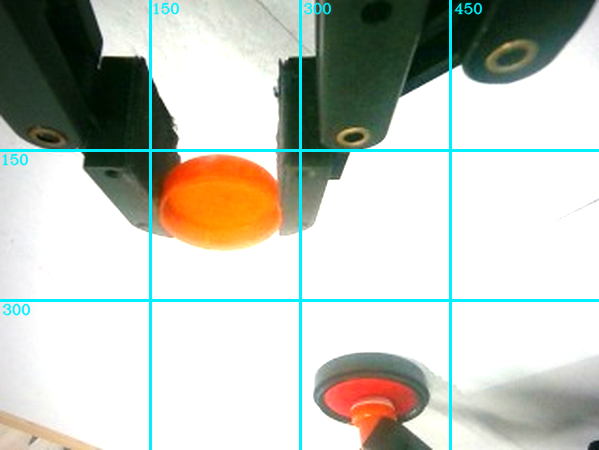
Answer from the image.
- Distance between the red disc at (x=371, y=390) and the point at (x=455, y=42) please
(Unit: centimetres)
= 22.1
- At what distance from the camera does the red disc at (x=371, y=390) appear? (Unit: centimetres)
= 24.4
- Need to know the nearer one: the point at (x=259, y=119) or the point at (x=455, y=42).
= point at (x=455, y=42)
